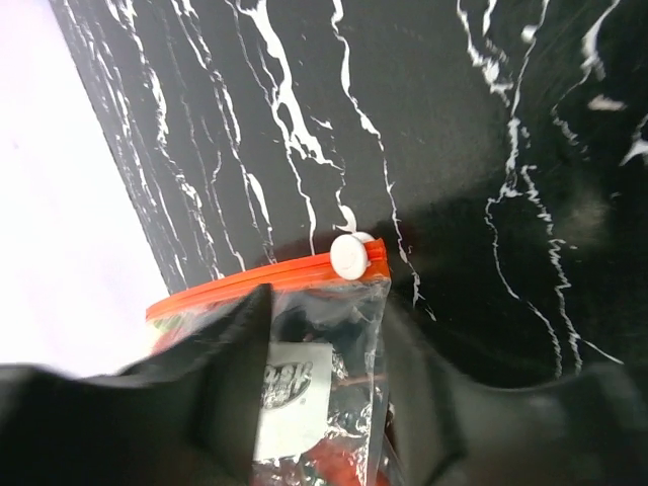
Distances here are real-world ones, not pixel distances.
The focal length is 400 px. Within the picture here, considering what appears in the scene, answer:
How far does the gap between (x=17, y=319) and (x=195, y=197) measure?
0.36m

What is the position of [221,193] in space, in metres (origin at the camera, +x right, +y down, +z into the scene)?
(-0.066, -0.033, 0.244)

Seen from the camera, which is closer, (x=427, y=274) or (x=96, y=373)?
(x=427, y=274)

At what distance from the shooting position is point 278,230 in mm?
201

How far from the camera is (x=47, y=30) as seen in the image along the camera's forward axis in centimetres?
47.0

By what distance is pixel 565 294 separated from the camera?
0.312ft

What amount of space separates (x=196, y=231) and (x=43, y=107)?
0.33 metres

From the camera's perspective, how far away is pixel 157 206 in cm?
38.4

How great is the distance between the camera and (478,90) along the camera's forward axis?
93 millimetres

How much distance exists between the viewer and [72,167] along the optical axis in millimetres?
494

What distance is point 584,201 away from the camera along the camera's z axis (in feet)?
0.28

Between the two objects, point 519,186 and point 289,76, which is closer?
point 519,186

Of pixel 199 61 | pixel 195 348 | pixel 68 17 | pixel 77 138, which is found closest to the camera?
pixel 195 348

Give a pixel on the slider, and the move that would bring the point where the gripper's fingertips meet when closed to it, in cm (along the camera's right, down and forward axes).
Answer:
(352,254), offset (1.0, -1.7, -1.6)

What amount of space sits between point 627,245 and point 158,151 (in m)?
0.31

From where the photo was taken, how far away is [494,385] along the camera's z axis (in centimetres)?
6.4

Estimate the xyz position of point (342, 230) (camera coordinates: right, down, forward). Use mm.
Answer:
(6, -7, 158)

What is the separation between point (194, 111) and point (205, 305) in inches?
4.41
